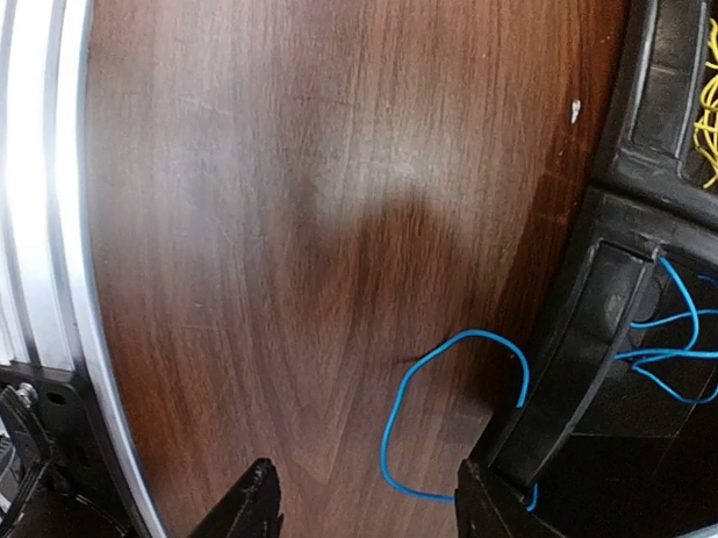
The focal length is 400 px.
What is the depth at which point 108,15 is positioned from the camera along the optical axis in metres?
0.100

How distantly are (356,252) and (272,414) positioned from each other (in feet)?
0.250

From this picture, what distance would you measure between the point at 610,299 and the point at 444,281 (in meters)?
0.059

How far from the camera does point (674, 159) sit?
0.087 meters

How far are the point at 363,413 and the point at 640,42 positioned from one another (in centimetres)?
17.2

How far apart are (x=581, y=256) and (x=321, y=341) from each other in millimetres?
95

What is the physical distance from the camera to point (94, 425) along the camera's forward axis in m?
0.145

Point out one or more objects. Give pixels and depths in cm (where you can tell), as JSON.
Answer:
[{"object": "table", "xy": [275, 226], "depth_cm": 12.9}, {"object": "blue cable", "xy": [684, 353]}]

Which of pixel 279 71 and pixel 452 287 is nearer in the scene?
pixel 279 71

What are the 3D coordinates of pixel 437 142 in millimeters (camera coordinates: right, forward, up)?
(26, 124, 42)

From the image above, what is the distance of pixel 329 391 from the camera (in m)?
0.150

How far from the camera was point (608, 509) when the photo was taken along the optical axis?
0.118 m

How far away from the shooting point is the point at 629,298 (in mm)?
99

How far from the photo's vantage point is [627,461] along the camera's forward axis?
0.151m

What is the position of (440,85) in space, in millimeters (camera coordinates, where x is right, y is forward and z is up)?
(27, 119, 61)

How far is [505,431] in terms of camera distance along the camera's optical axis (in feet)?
0.407

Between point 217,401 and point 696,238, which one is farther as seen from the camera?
point 217,401
